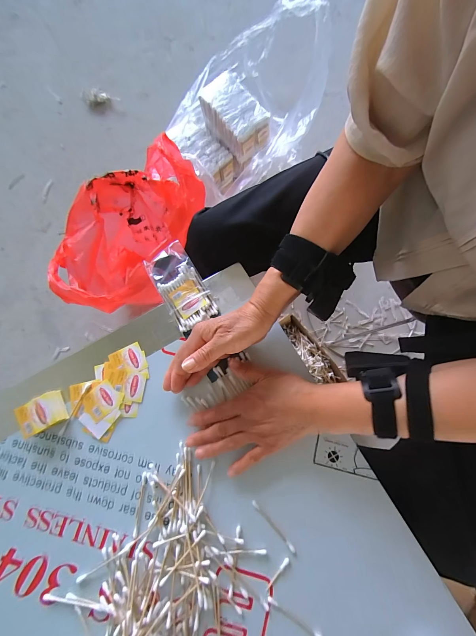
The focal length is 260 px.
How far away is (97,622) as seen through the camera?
30.0 centimetres

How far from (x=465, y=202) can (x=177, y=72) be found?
1.38 metres

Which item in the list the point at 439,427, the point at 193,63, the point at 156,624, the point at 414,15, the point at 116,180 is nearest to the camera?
the point at 414,15

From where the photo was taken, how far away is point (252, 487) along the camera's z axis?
0.33 meters

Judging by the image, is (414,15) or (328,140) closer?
(414,15)

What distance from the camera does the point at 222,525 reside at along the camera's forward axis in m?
0.32

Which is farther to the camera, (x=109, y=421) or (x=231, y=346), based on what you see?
(x=109, y=421)

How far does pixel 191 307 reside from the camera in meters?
0.37

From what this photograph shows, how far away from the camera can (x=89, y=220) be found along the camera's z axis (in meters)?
0.61

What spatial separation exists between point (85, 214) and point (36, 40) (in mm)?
1058

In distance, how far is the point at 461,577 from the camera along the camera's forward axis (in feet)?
0.98

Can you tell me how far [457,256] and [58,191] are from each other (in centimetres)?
117.3

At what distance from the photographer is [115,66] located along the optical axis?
0.98m

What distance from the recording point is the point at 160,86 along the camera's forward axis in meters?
1.03

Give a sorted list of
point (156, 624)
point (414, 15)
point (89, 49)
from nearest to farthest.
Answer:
point (414, 15) < point (156, 624) < point (89, 49)

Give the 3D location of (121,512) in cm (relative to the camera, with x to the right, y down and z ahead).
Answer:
(-14.5, 24.3, 32.5)

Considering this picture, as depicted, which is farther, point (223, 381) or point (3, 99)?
point (3, 99)

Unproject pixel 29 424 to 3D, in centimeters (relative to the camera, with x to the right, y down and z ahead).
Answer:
(-26.1, 13.4, 32.7)

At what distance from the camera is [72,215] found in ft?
1.98

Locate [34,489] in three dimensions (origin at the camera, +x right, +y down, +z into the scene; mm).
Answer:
(-259, 218, 331)

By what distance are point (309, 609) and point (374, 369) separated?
0.29 metres

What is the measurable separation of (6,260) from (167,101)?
0.88m

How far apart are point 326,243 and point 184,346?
19.7 cm
